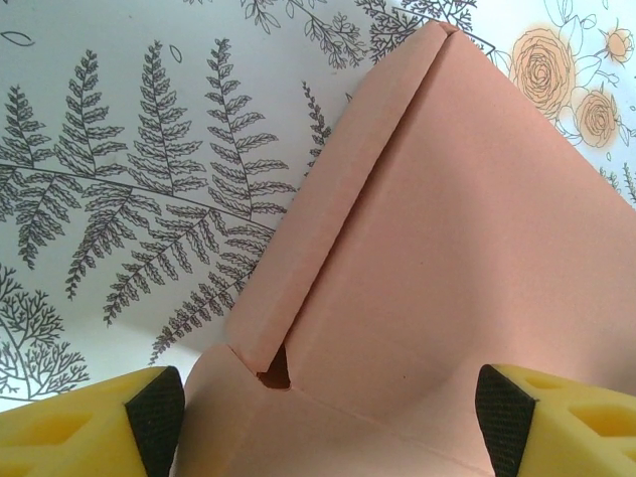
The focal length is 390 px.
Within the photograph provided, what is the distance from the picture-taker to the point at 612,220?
134 mm

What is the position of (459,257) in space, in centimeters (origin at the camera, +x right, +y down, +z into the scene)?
(3.8, 0.5, 10.4)

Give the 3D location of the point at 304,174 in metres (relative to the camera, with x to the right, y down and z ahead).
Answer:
(-0.005, -0.022, 0.135)

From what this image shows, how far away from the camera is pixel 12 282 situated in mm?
106

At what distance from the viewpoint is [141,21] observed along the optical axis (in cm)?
11.3

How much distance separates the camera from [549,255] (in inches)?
4.72

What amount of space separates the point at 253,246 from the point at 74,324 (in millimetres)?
56

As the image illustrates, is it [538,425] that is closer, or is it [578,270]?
[538,425]

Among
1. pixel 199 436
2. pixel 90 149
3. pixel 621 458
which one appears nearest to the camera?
pixel 621 458

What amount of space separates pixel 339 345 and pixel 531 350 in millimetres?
67

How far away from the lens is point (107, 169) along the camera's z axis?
0.113m

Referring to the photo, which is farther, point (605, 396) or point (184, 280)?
point (184, 280)

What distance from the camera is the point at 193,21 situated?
118mm

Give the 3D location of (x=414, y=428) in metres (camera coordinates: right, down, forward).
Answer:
(0.025, 0.050, 0.101)

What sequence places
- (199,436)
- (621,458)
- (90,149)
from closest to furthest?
(621,458)
(199,436)
(90,149)

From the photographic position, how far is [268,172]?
0.427 ft

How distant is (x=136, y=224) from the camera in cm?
11.7

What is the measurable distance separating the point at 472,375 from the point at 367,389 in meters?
0.034

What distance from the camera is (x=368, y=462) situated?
0.319 feet

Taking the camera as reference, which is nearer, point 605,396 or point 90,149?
point 605,396

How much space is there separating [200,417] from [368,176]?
7.0cm

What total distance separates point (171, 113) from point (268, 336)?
7.4cm

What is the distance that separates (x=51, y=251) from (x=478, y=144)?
12.2 cm
